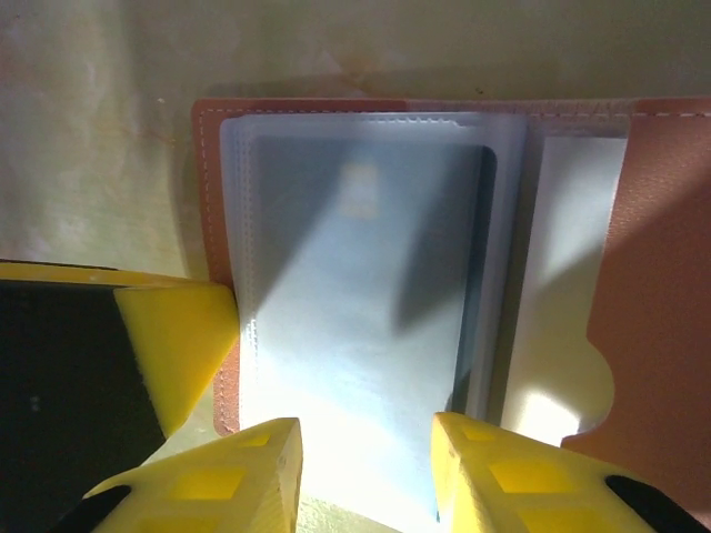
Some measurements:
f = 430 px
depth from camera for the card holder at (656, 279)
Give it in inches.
Looks like 3.0 inches.
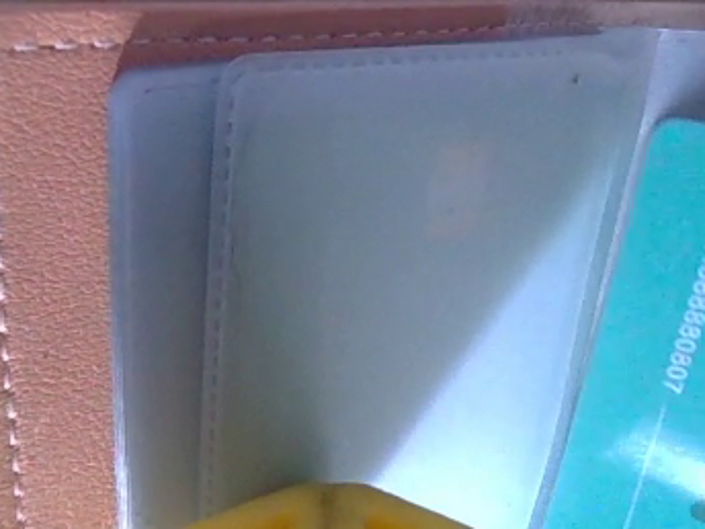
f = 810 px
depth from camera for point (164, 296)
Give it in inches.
Looks like 2.9 inches.
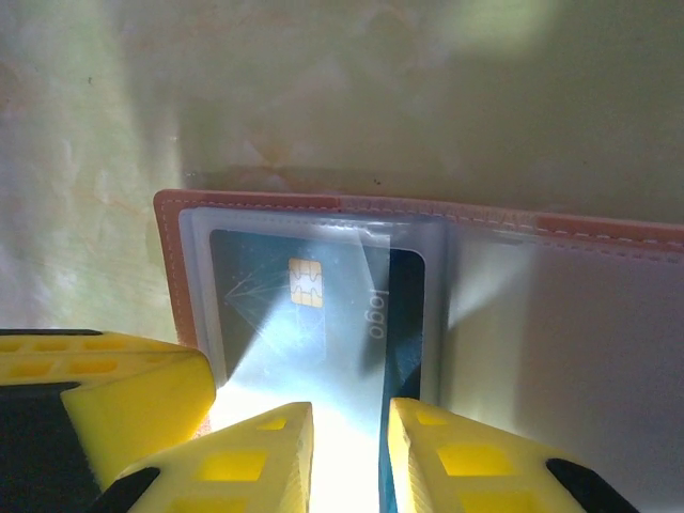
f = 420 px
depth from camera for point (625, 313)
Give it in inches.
Looks like 3.0 inches.
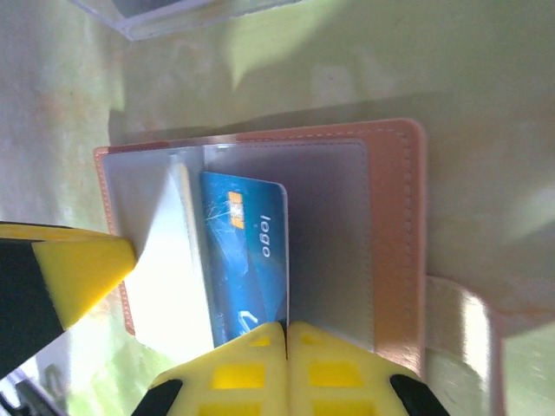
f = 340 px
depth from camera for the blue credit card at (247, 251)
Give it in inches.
Looks like 4.2 inches.
